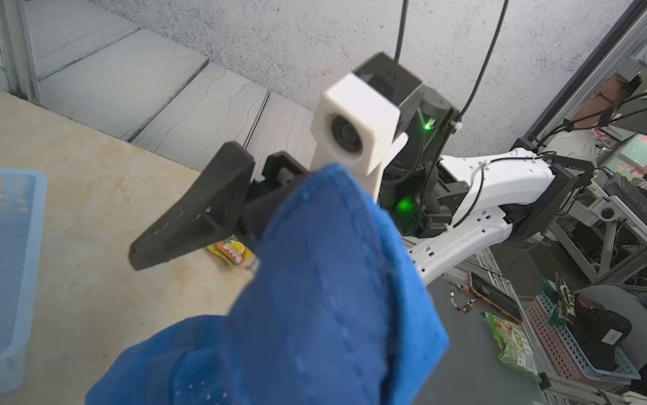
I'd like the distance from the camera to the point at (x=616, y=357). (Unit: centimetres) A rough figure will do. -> Its depth is about 85 centimetres.
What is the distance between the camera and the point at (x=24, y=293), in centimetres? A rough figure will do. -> I'd estimate 32 centimetres.
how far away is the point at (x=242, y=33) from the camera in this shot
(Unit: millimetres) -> It's about 593 millimetres away.
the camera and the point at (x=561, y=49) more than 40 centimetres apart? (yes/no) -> yes
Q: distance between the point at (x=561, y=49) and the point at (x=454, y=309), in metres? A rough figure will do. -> Close to 0.55 metres.
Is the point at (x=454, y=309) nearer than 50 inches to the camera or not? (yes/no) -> yes
